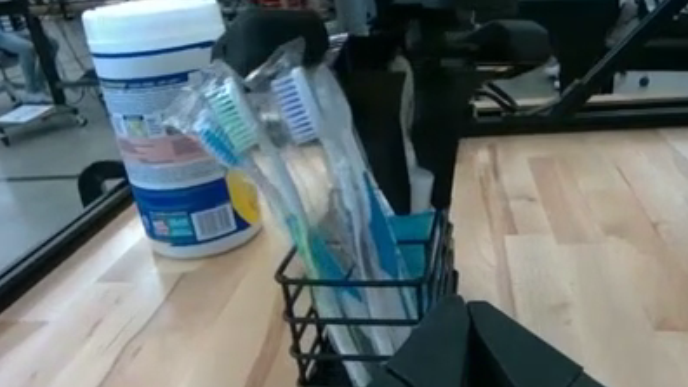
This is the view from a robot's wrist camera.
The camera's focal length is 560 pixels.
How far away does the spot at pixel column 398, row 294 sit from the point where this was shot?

10.8 inches

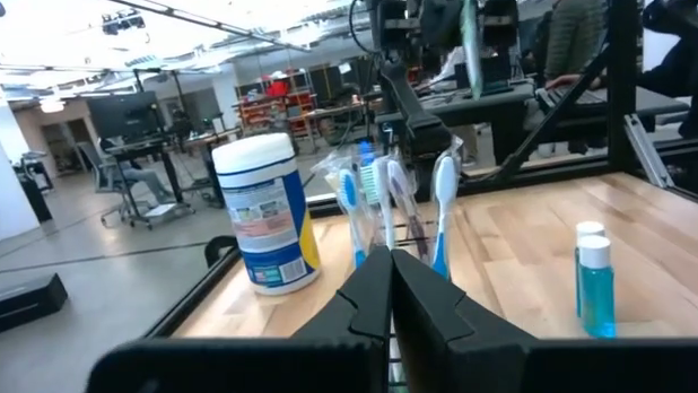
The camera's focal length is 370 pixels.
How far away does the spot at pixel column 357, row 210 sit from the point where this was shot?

10.5 inches

